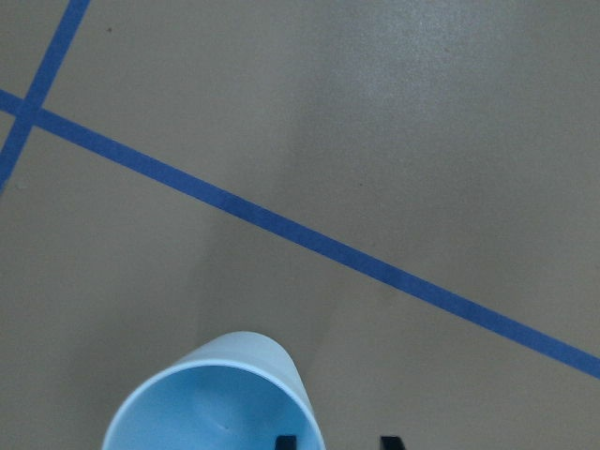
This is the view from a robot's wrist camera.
What's the z-distance of pixel x=532, y=430 from the camera?
Answer:
approximately 231 mm
What's the camera depth reading for pixel x=516, y=409?
Answer:
approximately 231 mm
I want to know how far pixel x=405, y=311 is from the camera.
Answer:
approximately 229 mm
How far off is pixel x=532, y=430 from pixel x=516, y=409?
Answer:
approximately 15 mm
